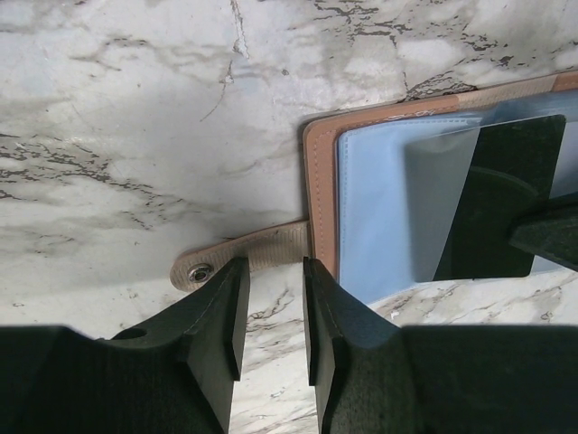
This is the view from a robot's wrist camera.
If I'm looking through this camera, how far away is the dark credit card near [500, 199]? Give it in inches. Just the number.
5.8

Which is nearer in depth, point [380, 335] or point [422, 165]?
point [380, 335]

I want to know how far point [269, 267] is from the camera. Give it in inches. Just the number.
6.2

Measure the straight-line distance from the dark credit card near [500, 199] to point [394, 197]. Give it in inches. Just the number.
1.8

How far is point [534, 359] from point [462, 182]? Give it in inches. Just the number.
4.9

I want to know how far point [165, 143] is from the camera. Give it in inches. Just the number.
4.4

